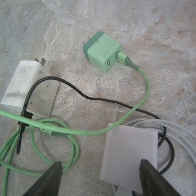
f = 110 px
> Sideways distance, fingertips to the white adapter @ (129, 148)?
2.9cm right
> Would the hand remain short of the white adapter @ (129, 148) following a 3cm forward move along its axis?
no
